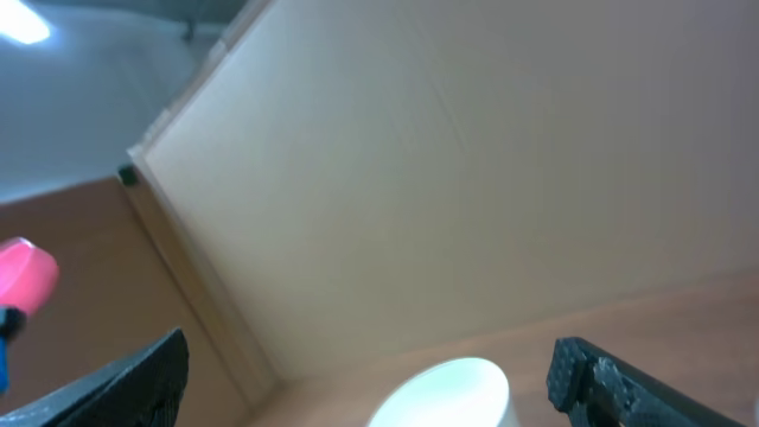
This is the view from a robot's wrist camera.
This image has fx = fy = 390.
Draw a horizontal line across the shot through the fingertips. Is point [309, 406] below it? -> yes
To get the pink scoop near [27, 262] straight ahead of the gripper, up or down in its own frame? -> down
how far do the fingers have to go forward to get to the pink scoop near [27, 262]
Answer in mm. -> 193
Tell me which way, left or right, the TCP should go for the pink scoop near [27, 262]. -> left
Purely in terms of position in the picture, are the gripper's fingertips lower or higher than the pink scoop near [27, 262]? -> lower
